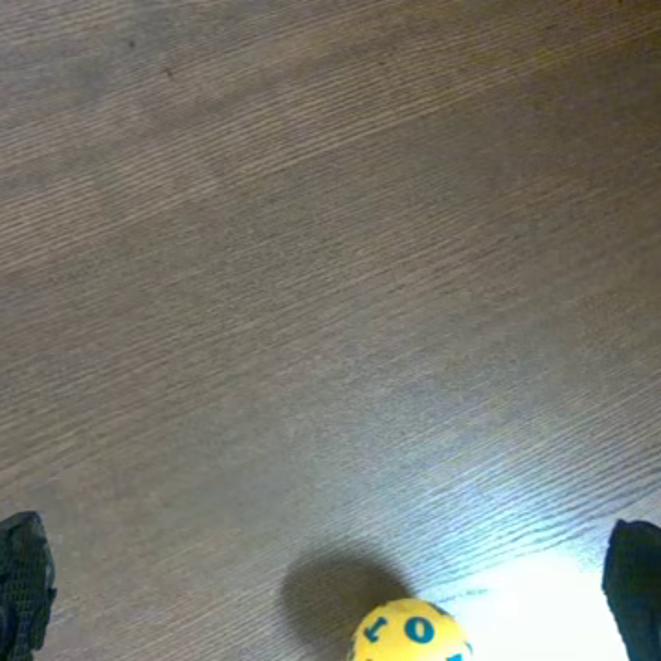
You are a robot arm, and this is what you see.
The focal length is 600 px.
For the TCP to aim directly at the yellow ball, the required in-plane correction is 0.03 m to the right and 0.18 m down.
The yellow ball has a depth from the camera of 0.28 m.
